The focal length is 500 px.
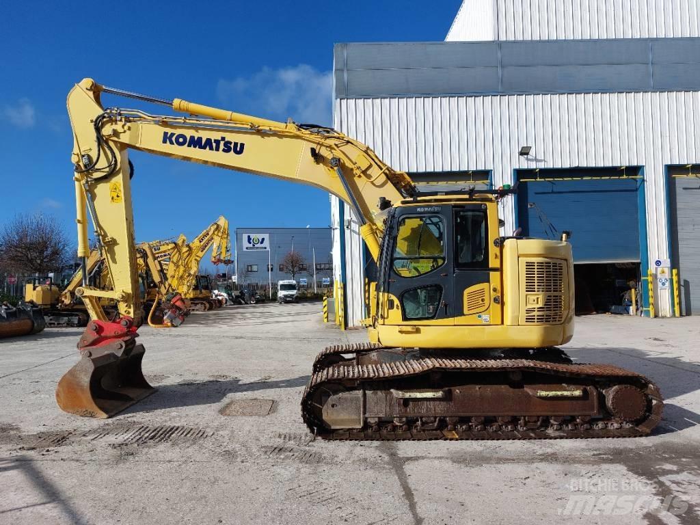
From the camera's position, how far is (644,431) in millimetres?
5586

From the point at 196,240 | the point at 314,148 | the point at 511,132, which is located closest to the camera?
the point at 314,148

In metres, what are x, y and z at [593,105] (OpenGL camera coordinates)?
(9.03, 5.81, -18.48)

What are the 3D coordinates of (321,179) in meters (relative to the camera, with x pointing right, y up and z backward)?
(-0.41, 1.19, -7.14)

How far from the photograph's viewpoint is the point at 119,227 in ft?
23.8

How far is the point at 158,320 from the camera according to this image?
21.2 metres

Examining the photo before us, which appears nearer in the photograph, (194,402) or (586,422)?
(586,422)

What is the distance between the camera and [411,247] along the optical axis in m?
5.96

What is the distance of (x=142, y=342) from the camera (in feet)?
48.9

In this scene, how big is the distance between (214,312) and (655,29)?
1027 inches

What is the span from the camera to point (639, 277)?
747 inches

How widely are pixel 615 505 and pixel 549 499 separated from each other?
1.60 feet

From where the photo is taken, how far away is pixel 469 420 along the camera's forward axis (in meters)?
5.69

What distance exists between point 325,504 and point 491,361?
8.28ft

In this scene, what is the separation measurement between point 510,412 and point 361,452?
5.74 feet

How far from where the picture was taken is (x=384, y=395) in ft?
18.3

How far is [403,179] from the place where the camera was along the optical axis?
720 cm

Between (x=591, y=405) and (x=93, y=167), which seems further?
(x=93, y=167)

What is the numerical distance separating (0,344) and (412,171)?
46.4 feet

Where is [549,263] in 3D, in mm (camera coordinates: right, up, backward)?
(2341, -12, -5840)

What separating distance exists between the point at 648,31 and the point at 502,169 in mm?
8651

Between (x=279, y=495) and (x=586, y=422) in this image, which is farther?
(x=586, y=422)

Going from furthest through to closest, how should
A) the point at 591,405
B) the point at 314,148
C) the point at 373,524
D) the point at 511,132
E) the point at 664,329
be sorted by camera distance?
the point at 511,132, the point at 664,329, the point at 314,148, the point at 591,405, the point at 373,524
